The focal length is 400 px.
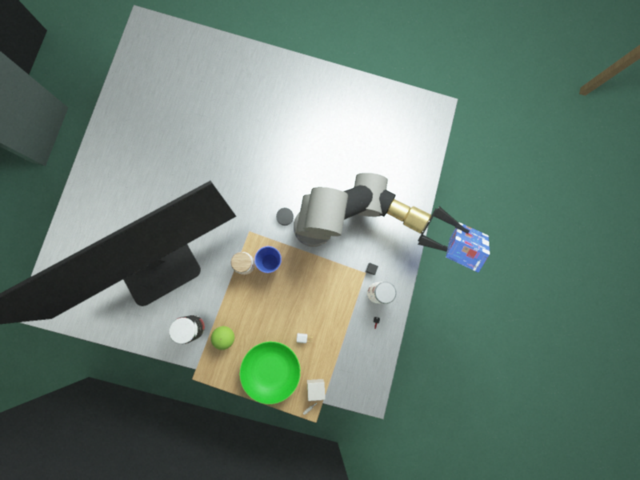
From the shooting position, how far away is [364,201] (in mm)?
1108

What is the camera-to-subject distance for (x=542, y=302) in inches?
79.59

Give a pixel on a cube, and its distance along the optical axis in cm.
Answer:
(316, 390), 119.0 cm

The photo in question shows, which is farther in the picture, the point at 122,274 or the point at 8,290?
the point at 122,274

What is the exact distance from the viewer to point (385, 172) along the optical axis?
4.422ft

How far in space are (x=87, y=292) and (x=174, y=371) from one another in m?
0.94

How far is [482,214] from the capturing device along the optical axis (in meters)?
2.06

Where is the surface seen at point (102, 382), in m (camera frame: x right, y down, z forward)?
(-0.987, 0.645, 1.818)

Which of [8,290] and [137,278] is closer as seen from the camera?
[8,290]

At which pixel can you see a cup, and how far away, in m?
(267,259), 1.279 m

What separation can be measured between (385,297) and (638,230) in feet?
5.82

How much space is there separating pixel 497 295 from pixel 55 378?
213.4 centimetres

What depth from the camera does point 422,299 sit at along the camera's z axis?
78.11 inches

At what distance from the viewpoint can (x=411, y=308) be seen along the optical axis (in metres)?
1.98

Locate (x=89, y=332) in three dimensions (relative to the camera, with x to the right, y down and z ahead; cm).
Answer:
(-70.2, 28.1, 121.8)

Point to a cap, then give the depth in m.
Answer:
[285, 216], 1.284 m

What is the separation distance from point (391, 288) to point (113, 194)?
0.92m

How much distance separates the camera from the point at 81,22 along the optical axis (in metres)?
2.06

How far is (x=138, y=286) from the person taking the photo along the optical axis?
48.66 inches

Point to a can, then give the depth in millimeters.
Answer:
(382, 293), 1170 millimeters
